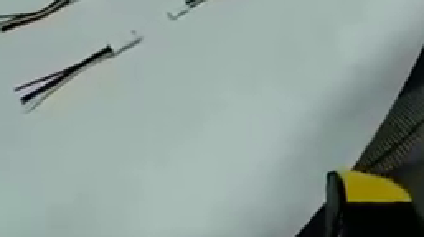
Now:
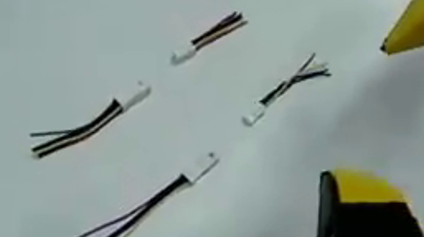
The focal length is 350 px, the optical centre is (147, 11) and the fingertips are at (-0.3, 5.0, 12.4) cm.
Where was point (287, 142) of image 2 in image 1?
[205, 33]
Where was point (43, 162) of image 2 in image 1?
[4, 34]
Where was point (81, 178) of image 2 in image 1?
[30, 45]
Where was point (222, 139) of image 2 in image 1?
[146, 25]
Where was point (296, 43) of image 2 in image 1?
out of view
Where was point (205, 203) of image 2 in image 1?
[126, 70]
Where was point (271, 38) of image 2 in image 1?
out of view
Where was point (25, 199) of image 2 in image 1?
out of view
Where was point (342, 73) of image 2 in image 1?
out of view
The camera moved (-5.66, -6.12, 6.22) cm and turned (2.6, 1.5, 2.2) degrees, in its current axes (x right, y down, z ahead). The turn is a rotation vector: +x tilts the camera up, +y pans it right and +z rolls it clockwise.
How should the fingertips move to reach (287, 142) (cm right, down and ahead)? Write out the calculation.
Same point in image 1: (205, 33)
Lens distortion: too large to triangulate
Depth ≈ 21.4 cm
Right of the camera ≈ 9.6 cm
Down from the camera ≈ 9.0 cm
From the fingertips = (right, down, depth) - fingertips = (9.6, 9.0, 21.4) - (-0.3, 5.0, 12.4) = (9.9, 4.0, 9.0) cm
Between the fingers? no
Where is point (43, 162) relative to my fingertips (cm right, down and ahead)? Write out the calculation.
Same point in image 1: (4, 34)
Lens distortion: too large to triangulate
Depth ≈ 20.2 cm
Right of the camera ≈ -6.6 cm
Down from the camera ≈ 9.6 cm
From the fingertips = (right, down, depth) - fingertips = (-6.6, 9.6, 20.2) - (-0.3, 5.0, 12.4) = (-6.3, 4.6, 7.8) cm
Between the fingers? no
